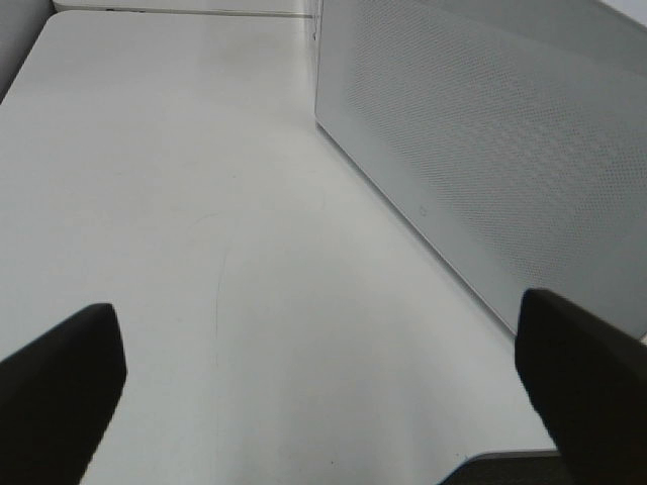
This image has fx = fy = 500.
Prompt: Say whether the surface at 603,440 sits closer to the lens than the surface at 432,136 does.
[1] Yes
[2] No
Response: [1] Yes

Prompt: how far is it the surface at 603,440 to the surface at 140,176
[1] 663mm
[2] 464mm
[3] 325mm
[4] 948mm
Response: [2] 464mm

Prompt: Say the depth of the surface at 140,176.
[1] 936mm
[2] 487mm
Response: [2] 487mm

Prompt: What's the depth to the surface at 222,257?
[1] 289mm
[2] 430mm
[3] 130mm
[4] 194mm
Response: [2] 430mm

